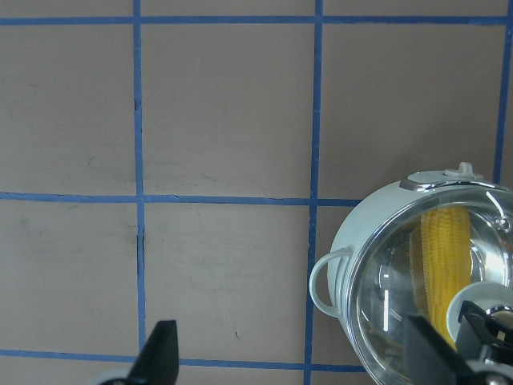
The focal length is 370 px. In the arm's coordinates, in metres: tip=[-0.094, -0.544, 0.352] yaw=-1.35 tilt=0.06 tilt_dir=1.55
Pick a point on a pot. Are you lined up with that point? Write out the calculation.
Pot: pixel (353, 233)
Where the gripper would land: (282, 212)
Gap right in the picture ≈ 0.078 m
Gap up in the picture ≈ -0.009 m
Picture right, in the arm's axes = (cos(yaw), sin(yaw)) = (cos(-1.35), sin(-1.35)) = (0.219, -0.976)
Picture up, in the arm's axes = (-sin(yaw), cos(yaw)) = (0.976, 0.219)
Move = gap right × picture right + gap up × picture up = 0.078 × (0.219, -0.976) + (-0.009) × (0.976, 0.219) = (0.008, -0.078) m
Target = tip + move = (-0.094, -0.544) + (0.008, -0.078) = (-0.086, -0.622) m
Distance to move = √(0.008² + (-0.078)²) = 0.078 m
Lined up (within 0.02 m)? 0.078 ≥ 0.02, so no
